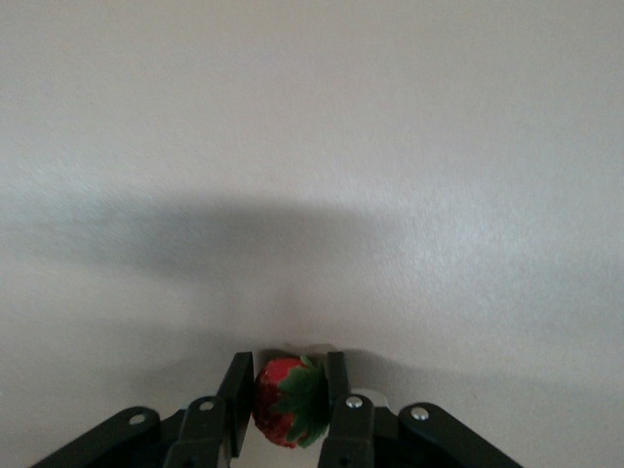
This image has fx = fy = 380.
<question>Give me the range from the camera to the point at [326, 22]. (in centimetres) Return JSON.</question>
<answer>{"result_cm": 16.4}</answer>
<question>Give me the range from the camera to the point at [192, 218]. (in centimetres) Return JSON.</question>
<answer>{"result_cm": 16.7}</answer>
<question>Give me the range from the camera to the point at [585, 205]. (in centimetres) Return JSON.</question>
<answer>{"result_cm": 15.7}</answer>
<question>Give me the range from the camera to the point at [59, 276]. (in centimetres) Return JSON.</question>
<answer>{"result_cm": 17.1}</answer>
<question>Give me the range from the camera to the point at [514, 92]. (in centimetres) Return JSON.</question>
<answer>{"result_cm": 15.9}</answer>
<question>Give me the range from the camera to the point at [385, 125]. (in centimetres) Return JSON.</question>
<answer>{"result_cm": 16.2}</answer>
